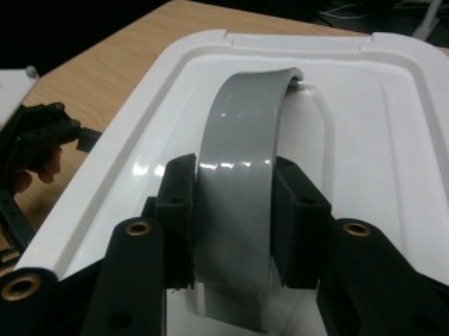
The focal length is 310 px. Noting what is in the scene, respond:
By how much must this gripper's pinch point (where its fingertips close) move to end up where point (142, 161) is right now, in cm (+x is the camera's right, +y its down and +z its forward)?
(-4.6, -1.2, 5.7)

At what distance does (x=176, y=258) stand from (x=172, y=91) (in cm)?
15.3

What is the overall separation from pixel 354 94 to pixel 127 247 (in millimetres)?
180

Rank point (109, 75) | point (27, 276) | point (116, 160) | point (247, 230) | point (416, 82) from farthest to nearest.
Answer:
point (109, 75) → point (416, 82) → point (116, 160) → point (247, 230) → point (27, 276)

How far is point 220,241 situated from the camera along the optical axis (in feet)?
0.313

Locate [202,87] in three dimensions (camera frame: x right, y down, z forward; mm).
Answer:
(-15, -56, 210)

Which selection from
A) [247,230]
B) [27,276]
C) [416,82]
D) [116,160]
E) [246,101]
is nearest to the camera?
[27,276]

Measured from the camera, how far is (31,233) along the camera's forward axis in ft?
0.619

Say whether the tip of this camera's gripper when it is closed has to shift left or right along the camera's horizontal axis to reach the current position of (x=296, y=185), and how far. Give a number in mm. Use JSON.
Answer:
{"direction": "right", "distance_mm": 20}

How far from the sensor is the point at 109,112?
1.338ft

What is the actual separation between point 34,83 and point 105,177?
0.307 ft

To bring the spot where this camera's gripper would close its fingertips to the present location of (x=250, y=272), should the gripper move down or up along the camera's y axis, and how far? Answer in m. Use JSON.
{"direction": "down", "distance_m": 0.024}

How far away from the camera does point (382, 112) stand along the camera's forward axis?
0.615 ft

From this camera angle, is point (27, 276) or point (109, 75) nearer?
point (27, 276)

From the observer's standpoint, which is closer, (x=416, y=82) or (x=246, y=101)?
(x=246, y=101)

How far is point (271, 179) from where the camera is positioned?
0.092 m

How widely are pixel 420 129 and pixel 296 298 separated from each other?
130 millimetres

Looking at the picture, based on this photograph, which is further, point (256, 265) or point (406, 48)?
point (406, 48)

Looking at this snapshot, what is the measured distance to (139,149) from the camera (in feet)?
0.575

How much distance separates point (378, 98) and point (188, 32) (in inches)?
16.83

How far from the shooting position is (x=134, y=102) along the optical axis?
191mm

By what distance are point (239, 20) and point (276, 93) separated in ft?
1.625

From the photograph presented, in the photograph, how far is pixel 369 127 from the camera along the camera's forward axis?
0.594 feet

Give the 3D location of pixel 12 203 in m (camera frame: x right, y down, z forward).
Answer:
(-0.143, 0.024, 0.192)

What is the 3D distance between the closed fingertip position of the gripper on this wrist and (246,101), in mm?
35

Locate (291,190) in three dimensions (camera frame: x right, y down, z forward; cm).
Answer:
(1.7, 0.6, 8.2)

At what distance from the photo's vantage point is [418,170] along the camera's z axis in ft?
0.522
